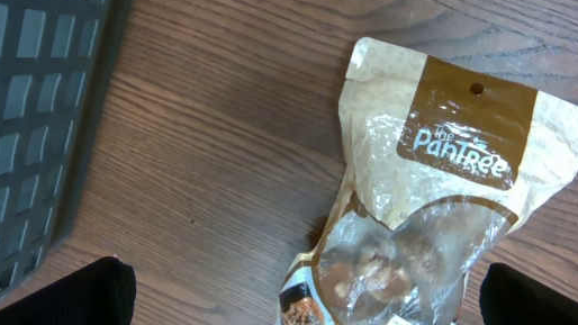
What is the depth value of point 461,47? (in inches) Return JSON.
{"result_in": 9.1}
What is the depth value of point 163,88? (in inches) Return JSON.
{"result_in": 11.4}
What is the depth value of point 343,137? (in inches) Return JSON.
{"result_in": 9.6}
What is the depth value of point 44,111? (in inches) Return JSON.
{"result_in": 9.0}
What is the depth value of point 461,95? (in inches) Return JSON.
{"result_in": 8.1}
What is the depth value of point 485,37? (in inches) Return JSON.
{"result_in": 8.9}
